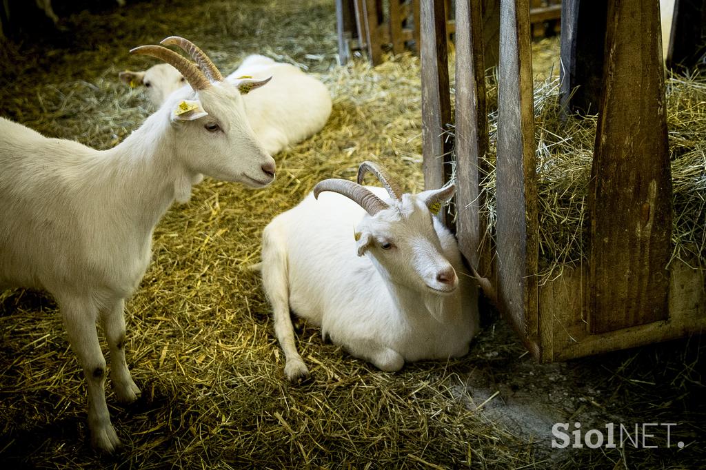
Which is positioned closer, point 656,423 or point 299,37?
point 656,423

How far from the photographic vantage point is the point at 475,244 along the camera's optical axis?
369 centimetres

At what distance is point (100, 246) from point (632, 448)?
2.87 metres

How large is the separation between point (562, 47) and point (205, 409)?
296cm

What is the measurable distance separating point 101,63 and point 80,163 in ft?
17.9

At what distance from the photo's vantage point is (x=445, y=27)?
3.59m

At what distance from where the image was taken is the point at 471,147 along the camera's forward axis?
3.44m

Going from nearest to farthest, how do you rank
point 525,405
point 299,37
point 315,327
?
1. point 525,405
2. point 315,327
3. point 299,37

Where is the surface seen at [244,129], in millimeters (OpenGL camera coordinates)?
(-575, 557, -3434)

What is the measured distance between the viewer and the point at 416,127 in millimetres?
6277

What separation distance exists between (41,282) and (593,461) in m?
2.95

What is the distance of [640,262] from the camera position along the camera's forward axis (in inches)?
121

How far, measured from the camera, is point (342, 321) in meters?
4.10

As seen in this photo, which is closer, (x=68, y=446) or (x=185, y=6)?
(x=68, y=446)

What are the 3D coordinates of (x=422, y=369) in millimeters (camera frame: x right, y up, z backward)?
(422, -812, -3904)

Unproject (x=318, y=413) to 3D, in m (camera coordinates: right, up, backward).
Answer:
(-0.19, -1.01, -3.65)

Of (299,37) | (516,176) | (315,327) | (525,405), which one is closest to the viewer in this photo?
(516,176)

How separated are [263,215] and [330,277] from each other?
1.30 m

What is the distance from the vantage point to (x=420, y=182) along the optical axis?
5.35m

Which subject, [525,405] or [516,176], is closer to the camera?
[516,176]

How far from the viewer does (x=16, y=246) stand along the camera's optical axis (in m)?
3.32

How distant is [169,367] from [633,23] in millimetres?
3164

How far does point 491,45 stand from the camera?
429cm
